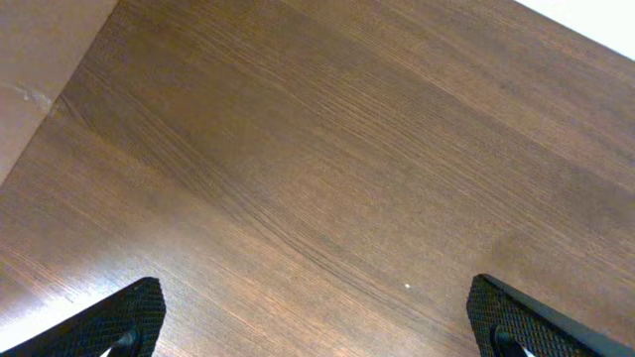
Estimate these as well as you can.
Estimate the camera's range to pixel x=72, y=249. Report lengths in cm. 41.6
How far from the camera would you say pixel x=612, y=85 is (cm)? 39.7
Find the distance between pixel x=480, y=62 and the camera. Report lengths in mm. 408
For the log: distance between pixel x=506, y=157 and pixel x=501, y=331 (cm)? 37.4
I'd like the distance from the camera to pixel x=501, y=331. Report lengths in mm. 80
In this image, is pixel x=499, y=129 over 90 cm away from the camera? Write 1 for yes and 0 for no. 0
